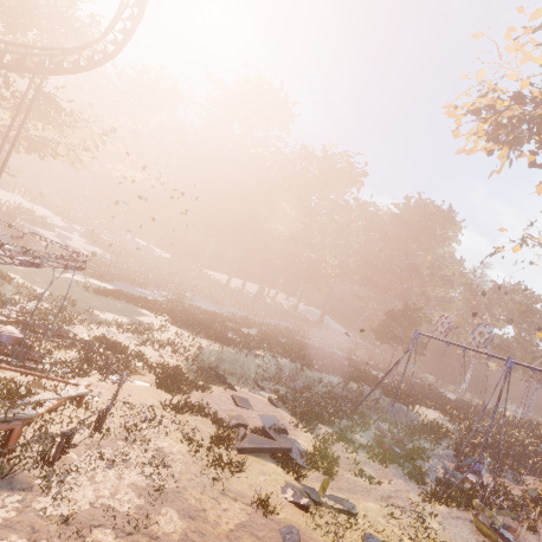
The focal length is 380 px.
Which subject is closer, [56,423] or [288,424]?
[56,423]

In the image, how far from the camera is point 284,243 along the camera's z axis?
224 ft

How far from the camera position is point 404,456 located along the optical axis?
18147 mm

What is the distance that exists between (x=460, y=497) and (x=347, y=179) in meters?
67.1

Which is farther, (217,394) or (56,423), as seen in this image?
(217,394)

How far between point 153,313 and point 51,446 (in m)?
20.8

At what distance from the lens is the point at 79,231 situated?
54127 millimetres

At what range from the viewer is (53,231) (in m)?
46.1

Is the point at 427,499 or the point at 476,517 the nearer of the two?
the point at 476,517

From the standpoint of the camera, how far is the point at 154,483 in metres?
8.76

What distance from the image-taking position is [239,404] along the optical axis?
17380 millimetres

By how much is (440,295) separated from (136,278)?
45.3 meters

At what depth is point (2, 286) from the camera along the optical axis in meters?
20.7

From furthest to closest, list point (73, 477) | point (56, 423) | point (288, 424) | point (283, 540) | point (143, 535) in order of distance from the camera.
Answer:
point (288, 424) > point (56, 423) > point (283, 540) > point (73, 477) > point (143, 535)

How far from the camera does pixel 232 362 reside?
2320 centimetres

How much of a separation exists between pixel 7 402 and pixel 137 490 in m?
3.39

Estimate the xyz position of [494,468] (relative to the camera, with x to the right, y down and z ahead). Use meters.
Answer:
(13.13, 11.57, 20.96)

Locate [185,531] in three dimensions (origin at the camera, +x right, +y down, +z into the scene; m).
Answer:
(-1.64, 5.11, 7.56)

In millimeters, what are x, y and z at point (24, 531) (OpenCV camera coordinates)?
(-3883, 4164, 6399)

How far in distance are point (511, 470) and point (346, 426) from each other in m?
11.6

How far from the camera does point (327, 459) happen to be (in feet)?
45.4

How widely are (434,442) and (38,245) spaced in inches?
1496

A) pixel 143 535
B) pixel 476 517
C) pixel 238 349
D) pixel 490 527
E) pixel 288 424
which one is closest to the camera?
pixel 143 535
